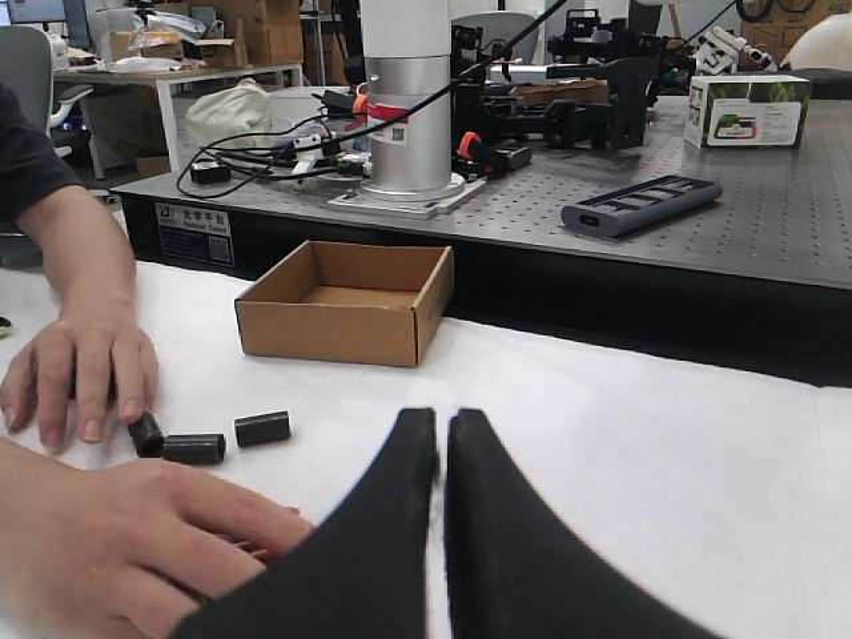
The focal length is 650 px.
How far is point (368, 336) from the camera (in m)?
0.510
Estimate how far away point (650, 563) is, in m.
0.342
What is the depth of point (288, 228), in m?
0.691
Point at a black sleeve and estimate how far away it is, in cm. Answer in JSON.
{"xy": [33, 172], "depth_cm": 62.8}
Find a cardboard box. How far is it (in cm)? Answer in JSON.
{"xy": [740, 112], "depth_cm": 88.2}
